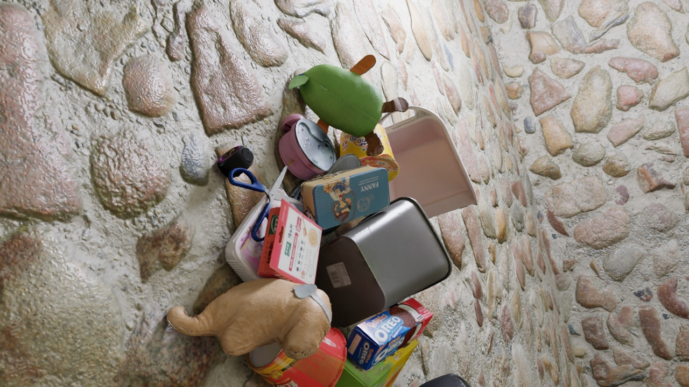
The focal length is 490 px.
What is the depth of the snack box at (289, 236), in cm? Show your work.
Endpoints: (284, 199), (269, 277)
Real size ≈ 12.8 cm
Size in pixels = √((284 - 269)² + (277 - 199)²) = 79 px
Depth = focal length · real size / size in pixels = 490 · 12.8 / 79 = 79.4 cm
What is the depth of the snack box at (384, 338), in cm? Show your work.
Endpoints: (348, 358), (426, 308)
Real size ≈ 16.4 cm
Size in pixels = √((426 - 348)² + (358 - 308)²) = 93 px
Depth = focal length · real size / size in pixels = 490 · 16.4 / 93 = 86.4 cm
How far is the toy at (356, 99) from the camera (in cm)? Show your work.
Endpoints: (312, 67), (381, 153)
Real size ≈ 23.6 cm
Size in pixels = √((381 - 312)² + (153 - 67)²) = 110 px
Depth = focal length · real size / size in pixels = 490 · 23.6 / 110 = 105.1 cm
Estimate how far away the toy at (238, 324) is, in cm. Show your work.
Endpoints: (167, 312), (330, 321)
Real size ≈ 23.2 cm
Size in pixels = √((330 - 167)² + (321 - 312)²) = 163 px
Depth = focal length · real size / size in pixels = 490 · 23.2 / 163 = 69.7 cm
